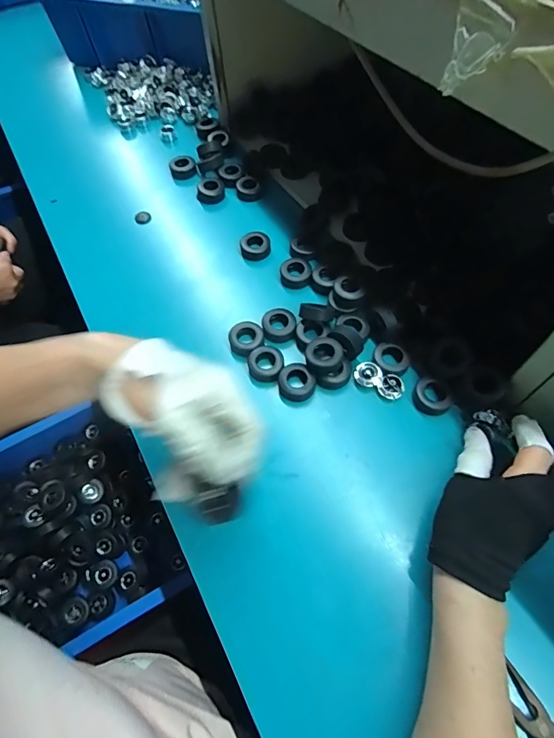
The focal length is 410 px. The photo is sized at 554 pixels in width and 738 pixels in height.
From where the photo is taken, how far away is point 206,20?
52.0 centimetres

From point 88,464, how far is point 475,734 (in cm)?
57.1

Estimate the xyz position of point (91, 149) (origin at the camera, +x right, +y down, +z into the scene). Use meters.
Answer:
(-0.316, -0.376, 0.698)

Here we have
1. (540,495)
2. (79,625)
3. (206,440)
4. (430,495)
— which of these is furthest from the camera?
(79,625)

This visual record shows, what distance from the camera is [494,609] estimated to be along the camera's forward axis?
279 millimetres

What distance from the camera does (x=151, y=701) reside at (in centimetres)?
30.9

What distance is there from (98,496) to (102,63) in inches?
28.75

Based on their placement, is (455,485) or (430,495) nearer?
(455,485)

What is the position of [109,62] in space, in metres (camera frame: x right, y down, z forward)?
(-0.290, -0.531, 0.709)

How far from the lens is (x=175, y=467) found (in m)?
0.29

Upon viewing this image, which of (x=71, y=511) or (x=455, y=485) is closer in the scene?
(x=455, y=485)

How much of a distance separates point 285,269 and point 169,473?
0.28 meters

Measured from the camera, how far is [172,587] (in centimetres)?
50.7

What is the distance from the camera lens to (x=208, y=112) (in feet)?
2.13

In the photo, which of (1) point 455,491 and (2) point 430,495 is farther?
(2) point 430,495

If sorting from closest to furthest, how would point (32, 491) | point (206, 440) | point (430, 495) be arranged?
1. point (206, 440)
2. point (430, 495)
3. point (32, 491)

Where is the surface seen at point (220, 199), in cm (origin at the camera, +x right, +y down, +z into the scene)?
(-7.9, -23.4, 56.4)

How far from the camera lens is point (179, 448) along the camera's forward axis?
25.3 cm

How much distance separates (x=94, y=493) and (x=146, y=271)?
0.34m

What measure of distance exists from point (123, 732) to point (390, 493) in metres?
0.25

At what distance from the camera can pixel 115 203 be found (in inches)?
23.57

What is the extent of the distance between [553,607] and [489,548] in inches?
4.01

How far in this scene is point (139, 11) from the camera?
63.8 cm
